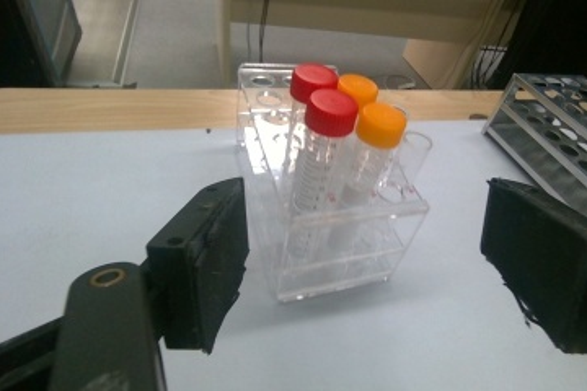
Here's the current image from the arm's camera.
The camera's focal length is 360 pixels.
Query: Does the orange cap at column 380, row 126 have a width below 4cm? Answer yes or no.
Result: Yes
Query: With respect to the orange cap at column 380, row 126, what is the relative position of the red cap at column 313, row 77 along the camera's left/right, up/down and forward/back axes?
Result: Left: 2.8cm, then up: 2.3cm, then forward: 0.7cm
